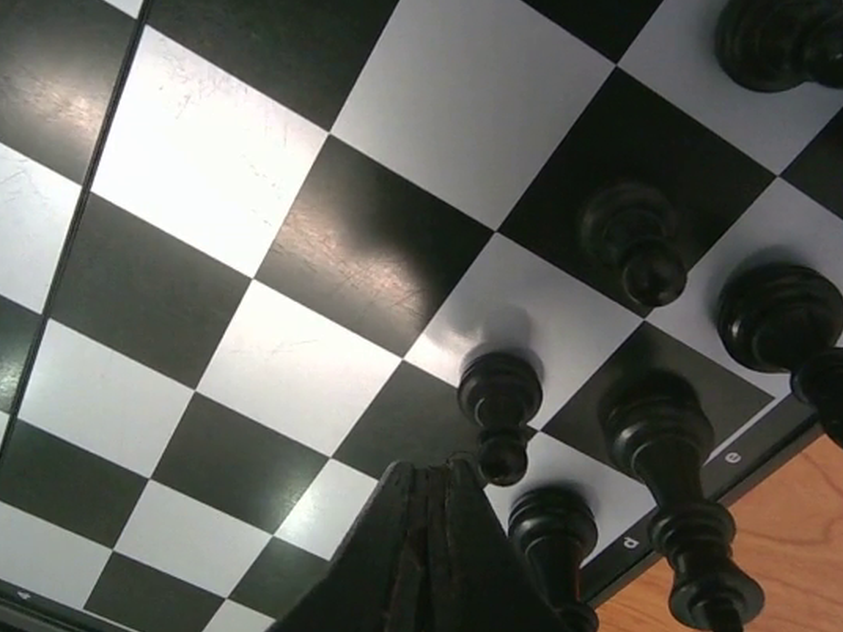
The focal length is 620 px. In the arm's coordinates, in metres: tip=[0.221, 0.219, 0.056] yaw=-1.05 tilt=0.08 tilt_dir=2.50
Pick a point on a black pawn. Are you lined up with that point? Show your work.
Black pawn: pixel (500, 409)
Spot straight below the gripper: (446, 383)
Error right in the picture ≈ 0.011 m
Error up in the picture ≈ 0.001 m
Picture right, in the arm's axes = (cos(yaw), sin(yaw)) = (cos(-1.05), sin(-1.05)) = (0.498, -0.867)
Picture up, in the arm's axes = (-sin(yaw), cos(yaw)) = (0.867, 0.498)
Move = error right * picture right + error up * picture up = 0.011 * (0.498, -0.867) + 0.001 * (0.867, 0.498) = (0.006, -0.009) m
Target = tip + move = (0.221, 0.219) + (0.006, -0.009) = (0.227, 0.210) m
Distance to move = sqrt(0.006^2 + (-0.009)^2) = 0.011 m
Lined up (within 0.02 m)? 0.011 < 0.02, so yes
